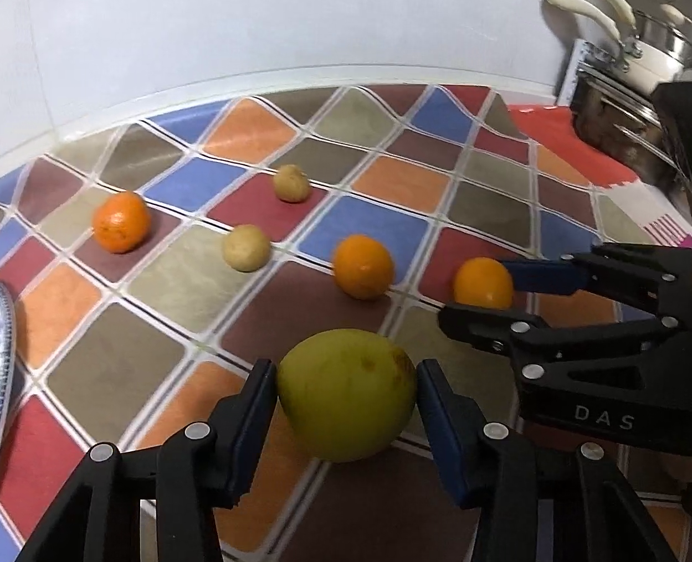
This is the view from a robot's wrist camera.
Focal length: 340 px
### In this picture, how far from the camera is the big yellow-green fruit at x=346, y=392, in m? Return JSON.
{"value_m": 0.099}

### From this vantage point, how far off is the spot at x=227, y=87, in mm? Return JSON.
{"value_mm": 280}

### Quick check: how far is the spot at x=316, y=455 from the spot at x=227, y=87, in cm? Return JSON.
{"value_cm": 32.2}

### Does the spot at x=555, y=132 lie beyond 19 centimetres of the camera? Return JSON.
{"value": true}

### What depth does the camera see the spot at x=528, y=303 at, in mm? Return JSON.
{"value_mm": 187}

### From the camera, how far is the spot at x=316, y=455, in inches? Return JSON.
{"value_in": 4.3}

